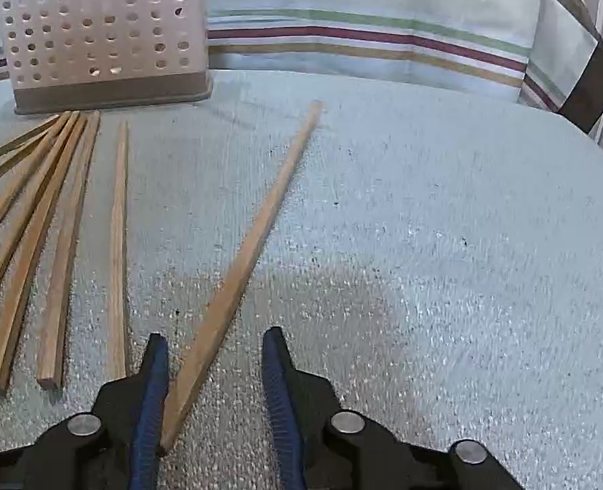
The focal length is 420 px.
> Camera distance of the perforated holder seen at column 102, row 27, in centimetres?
26.8 cm.
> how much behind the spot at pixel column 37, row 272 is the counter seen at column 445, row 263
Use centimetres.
3.0 cm.
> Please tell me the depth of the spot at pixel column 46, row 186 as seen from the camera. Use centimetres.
19.9 cm.
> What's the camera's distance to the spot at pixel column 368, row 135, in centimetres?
28.4 cm.
